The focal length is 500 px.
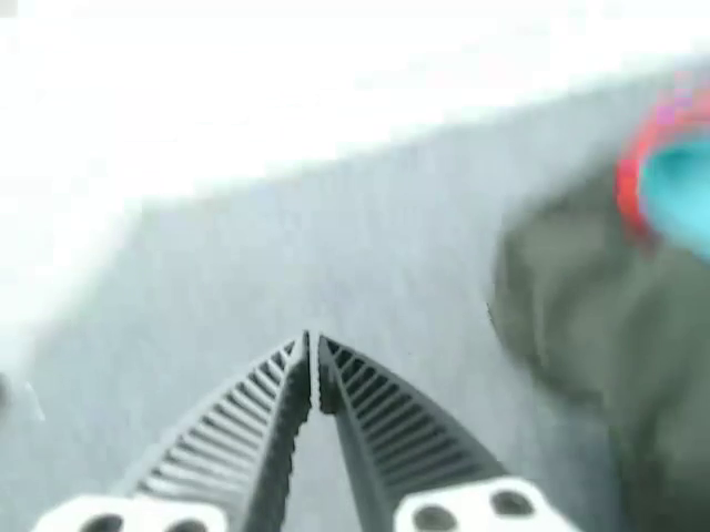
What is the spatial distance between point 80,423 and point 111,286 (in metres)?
0.155

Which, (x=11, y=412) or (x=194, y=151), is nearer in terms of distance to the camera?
(x=11, y=412)

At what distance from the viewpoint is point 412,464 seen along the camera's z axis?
0.288 ft

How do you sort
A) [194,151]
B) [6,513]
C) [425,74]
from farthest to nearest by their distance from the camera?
1. [194,151]
2. [425,74]
3. [6,513]

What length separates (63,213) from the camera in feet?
2.214

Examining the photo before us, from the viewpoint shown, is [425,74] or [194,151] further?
[194,151]

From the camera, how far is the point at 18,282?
1.869 ft

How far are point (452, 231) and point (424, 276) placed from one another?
0.044 meters

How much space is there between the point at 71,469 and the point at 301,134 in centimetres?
39.4

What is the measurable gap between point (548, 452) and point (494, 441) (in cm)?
2.4

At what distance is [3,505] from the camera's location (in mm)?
329

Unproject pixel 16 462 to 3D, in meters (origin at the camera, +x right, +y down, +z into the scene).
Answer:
(-0.239, 0.139, 0.353)

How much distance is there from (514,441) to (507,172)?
20.6 cm

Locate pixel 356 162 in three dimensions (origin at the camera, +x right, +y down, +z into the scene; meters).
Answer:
(0.003, -0.097, 0.464)

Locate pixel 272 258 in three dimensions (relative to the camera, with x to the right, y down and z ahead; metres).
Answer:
(-0.066, -0.006, 0.405)

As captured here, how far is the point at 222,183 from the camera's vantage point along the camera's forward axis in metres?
0.549

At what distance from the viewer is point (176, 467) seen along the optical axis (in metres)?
0.084

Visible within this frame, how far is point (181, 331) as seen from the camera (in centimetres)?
38.4

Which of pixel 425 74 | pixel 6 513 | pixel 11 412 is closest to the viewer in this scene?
pixel 6 513

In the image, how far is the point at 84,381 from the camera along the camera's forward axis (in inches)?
15.24

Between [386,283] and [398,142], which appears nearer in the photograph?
[386,283]

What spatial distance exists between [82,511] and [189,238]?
0.433 m

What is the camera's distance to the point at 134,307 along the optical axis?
432 millimetres
